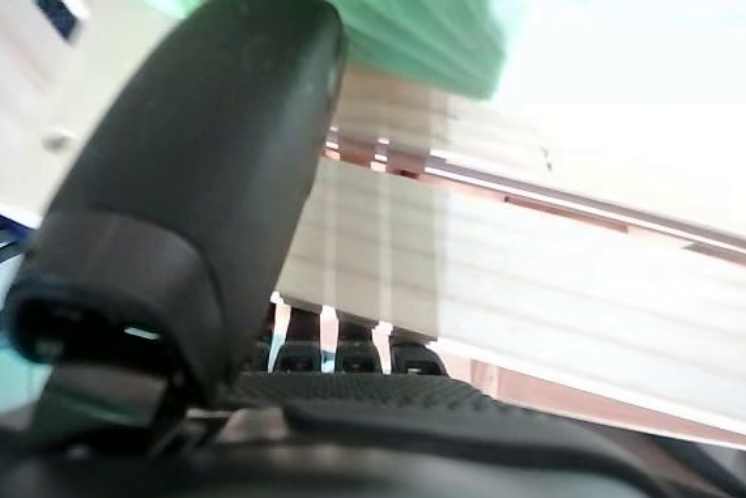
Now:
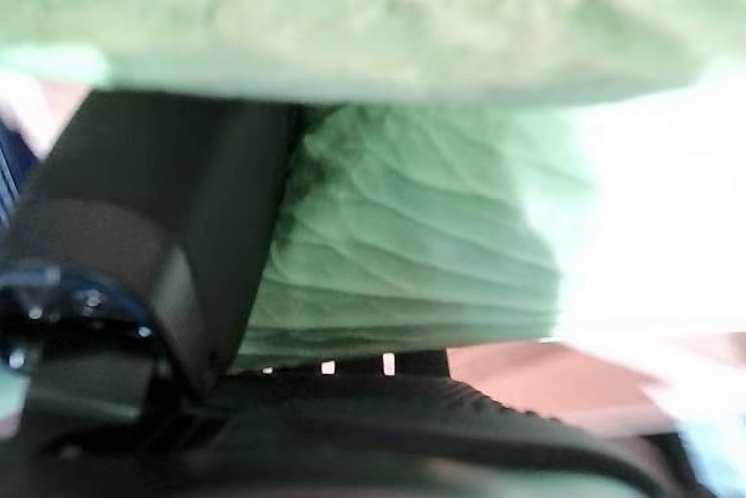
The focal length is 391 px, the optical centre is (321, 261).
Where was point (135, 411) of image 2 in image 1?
on the gripper
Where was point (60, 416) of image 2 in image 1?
on the gripper
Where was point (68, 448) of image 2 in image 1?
on the gripper
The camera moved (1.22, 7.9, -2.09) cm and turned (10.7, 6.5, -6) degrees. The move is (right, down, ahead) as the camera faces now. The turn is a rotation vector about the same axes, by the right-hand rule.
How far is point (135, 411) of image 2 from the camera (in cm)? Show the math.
Match in image 1: it moves with the camera, so can't triangulate
Depth by eye ≈ 5.0 cm
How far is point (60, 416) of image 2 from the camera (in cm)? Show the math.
Match in image 1: it moves with the camera, so can't triangulate
Depth by eye ≈ 5.0 cm
